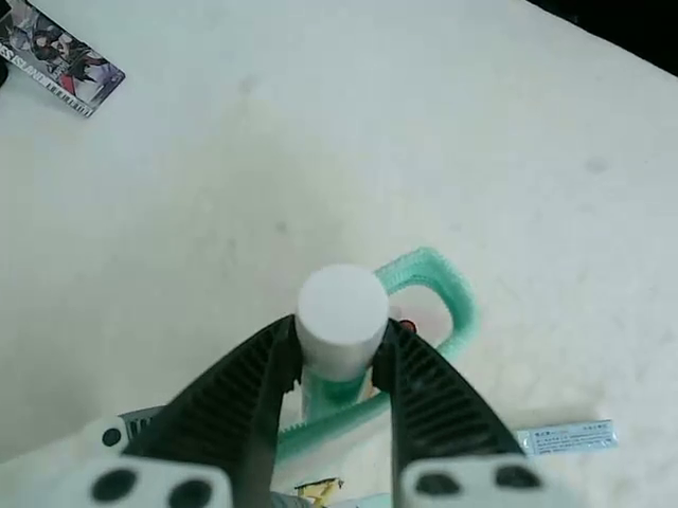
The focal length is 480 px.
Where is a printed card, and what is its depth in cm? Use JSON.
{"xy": [64, 64], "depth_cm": 39.8}
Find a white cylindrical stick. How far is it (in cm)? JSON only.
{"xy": [341, 305], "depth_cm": 11.8}
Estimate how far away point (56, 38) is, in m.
0.398
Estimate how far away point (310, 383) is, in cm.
13.5
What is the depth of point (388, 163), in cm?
37.9
